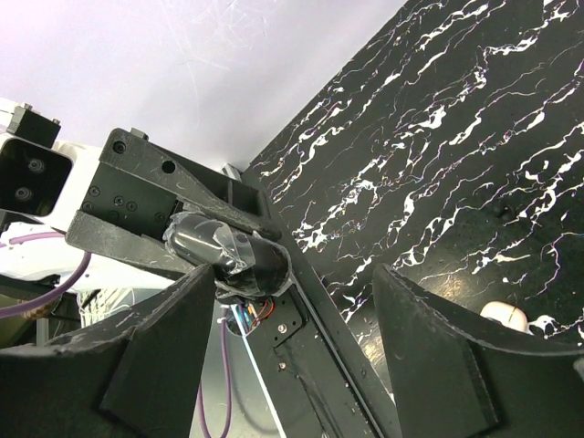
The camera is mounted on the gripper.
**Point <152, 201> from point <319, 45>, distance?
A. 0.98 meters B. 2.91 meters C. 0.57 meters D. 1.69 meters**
C.

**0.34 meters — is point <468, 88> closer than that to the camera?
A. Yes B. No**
B.

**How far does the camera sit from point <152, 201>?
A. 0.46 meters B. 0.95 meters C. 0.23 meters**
C.

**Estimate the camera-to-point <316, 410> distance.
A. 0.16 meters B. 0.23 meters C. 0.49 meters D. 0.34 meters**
C.

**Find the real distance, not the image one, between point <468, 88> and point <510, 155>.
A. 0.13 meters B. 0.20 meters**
A.

